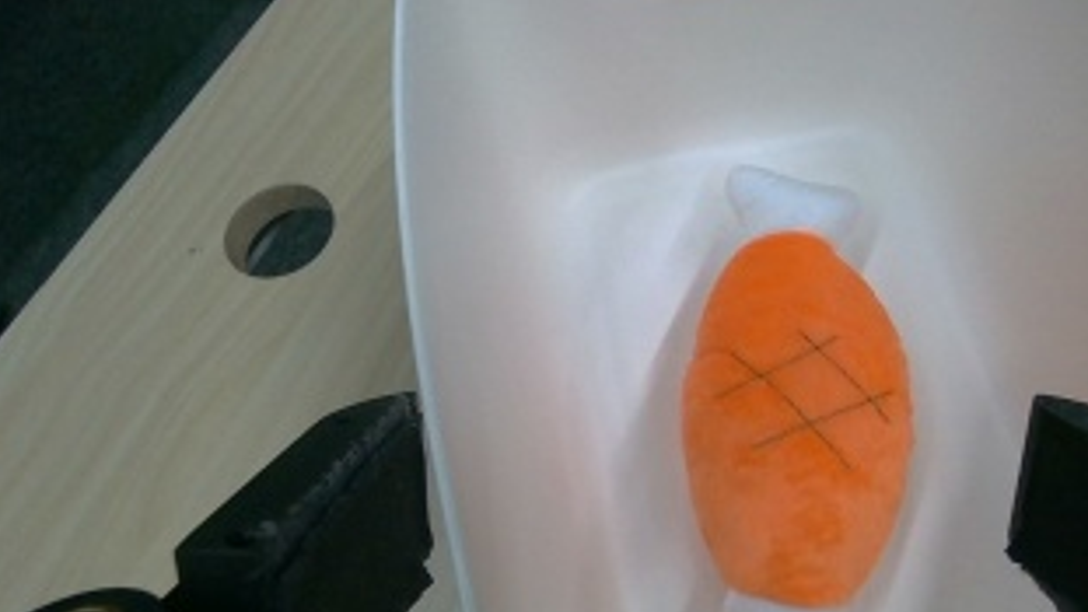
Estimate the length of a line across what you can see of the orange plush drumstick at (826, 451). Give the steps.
Physical size ≈ 6.9 cm
Edges: (684, 427), (904, 464)
Apparent size = √((904 - 684)² + (464 - 427)²) = 223 px
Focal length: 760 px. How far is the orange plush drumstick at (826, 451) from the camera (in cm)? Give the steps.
Depth = focal length · physical size / apparent size = 760 · 6.9 / 223 = 23.5 cm
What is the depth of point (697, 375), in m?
0.24
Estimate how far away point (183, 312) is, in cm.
32.3
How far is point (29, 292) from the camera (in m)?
1.15
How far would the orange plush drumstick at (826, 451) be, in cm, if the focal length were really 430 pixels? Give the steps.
Depth = focal length · physical size / apparent size = 430 · 6.9 / 223 = 13.3 cm
